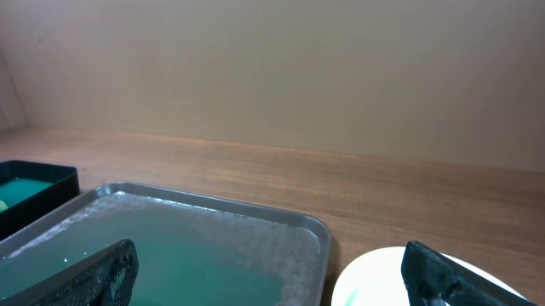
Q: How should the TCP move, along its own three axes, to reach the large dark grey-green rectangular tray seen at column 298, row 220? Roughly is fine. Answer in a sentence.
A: In the end effector's own frame, reaching the large dark grey-green rectangular tray seen at column 298, row 220 takes a move of 4cm right, 18cm down and 24cm forward.
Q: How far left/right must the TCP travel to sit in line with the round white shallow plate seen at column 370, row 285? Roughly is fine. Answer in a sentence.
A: Relative to the jaws, the side-to-side position of the round white shallow plate is 10cm right.
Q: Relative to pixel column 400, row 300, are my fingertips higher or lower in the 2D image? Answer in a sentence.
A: In the 2D image, the fingertips appear higher than pixel column 400, row 300.
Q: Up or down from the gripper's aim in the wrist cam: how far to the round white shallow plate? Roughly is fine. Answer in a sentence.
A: In the wrist view, the vertical jog that puts the tool tip in line with the round white shallow plate is 18cm down.
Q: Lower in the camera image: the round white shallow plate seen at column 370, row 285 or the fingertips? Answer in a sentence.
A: In the camera image, the round white shallow plate seen at column 370, row 285 appears lower than the fingertips.
